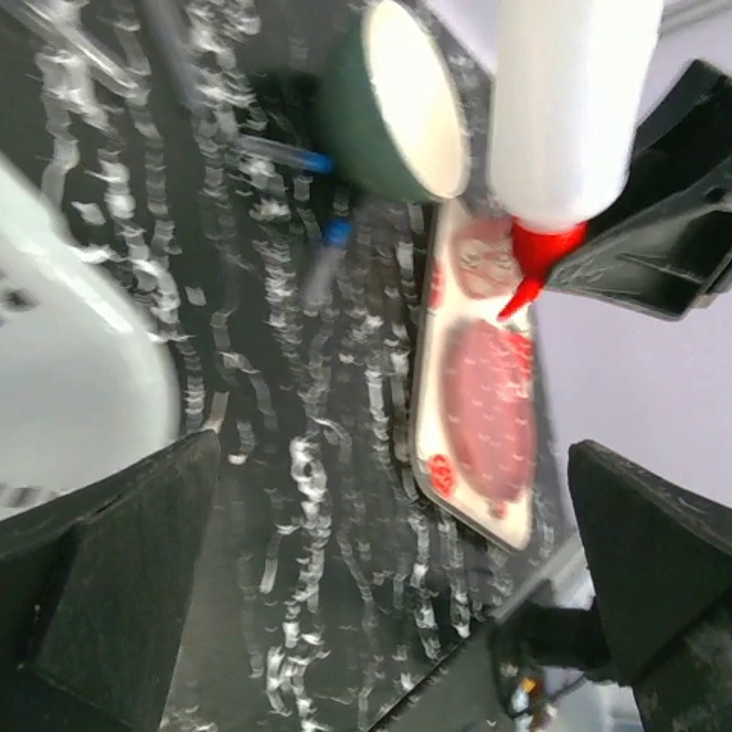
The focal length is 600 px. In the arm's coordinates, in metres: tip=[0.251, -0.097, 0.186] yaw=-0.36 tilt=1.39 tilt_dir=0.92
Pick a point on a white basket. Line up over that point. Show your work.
White basket: pixel (43, 380)
Spot straight below the gripper: (21, 499)
Error right in the picture ≈ -0.040 m, after correcting for the viewing angle (in raw pixels, the point is right of the landing spot)
Error up in the picture ≈ 0.024 m
Picture right, in the arm's axes = (cos(yaw), sin(yaw)) = (cos(-0.36), sin(-0.36)) = (0.936, -0.352)
Picture up, in the arm's axes = (-sin(yaw), cos(yaw)) = (0.352, 0.936)
Move = error right × picture right + error up × picture up = -0.040 × (0.936, -0.352) + 0.024 × (0.352, 0.936) = (-0.029, 0.037) m
Goal = tip + move = (0.251, -0.097) + (-0.029, 0.037) = (0.222, -0.060) m
Distance to move = √((-0.029)² + 0.037²) = 0.047 m
Lined up to begin with (within 0.02 m)? 0.047 ≥ 0.02, so no
